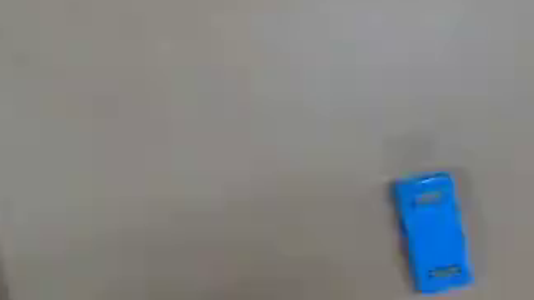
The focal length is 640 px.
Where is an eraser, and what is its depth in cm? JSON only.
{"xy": [430, 233], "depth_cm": 59.5}
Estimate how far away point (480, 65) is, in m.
0.623
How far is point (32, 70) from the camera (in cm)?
61.5
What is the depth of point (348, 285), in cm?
62.8
